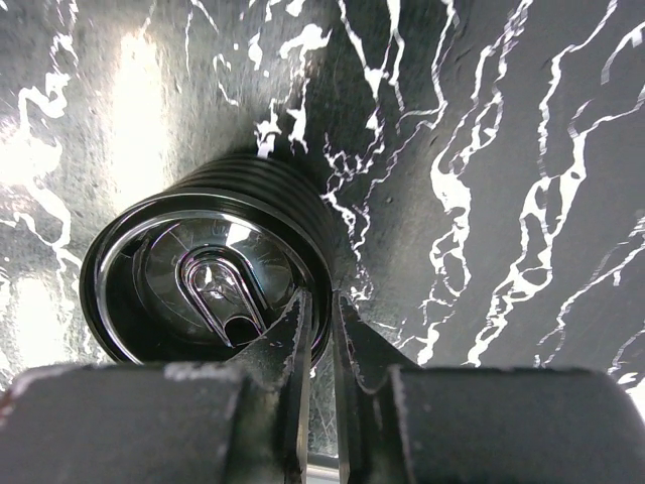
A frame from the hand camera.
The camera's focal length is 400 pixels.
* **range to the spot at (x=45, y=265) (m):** 0.239
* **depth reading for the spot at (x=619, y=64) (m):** 0.180
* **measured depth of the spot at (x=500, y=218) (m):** 0.217
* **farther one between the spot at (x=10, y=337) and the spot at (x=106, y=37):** spot at (x=10, y=337)
